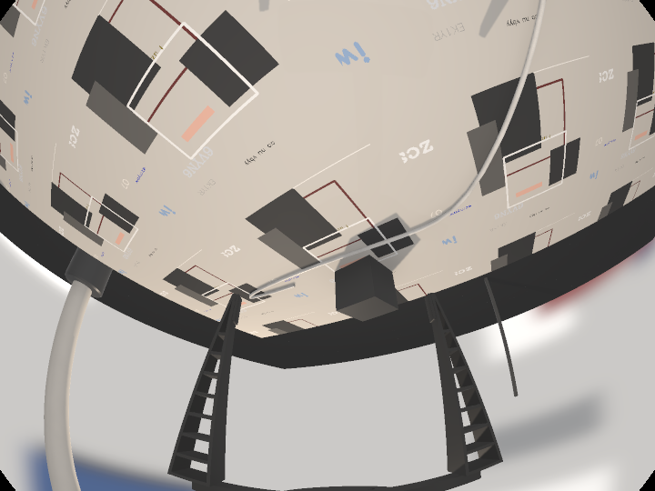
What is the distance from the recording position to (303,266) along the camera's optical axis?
26.5 centimetres

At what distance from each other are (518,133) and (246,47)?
7.46 inches

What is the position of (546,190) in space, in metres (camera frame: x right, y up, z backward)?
(0.215, 0.054, -0.171)

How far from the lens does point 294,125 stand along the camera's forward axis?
14.0 cm

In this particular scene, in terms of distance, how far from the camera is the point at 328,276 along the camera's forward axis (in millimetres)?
283

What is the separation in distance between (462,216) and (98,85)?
315 millimetres

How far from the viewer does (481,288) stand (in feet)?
7.41

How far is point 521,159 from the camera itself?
0.15m

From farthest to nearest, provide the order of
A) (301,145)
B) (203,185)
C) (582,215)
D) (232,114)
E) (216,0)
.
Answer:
(582,215) > (203,185) > (301,145) > (232,114) > (216,0)

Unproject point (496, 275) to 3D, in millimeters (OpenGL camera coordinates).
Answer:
(1685, -304, -2056)

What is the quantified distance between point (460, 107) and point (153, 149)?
0.21m

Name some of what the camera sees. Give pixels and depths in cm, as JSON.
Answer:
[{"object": "block", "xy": [365, 289], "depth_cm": 23.2}]

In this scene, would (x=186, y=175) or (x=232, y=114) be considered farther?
(x=186, y=175)

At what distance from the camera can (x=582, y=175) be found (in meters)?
0.15

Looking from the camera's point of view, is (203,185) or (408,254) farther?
(408,254)

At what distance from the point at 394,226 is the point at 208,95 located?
0.589ft

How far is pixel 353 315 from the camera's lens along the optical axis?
256mm

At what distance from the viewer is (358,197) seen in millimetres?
188
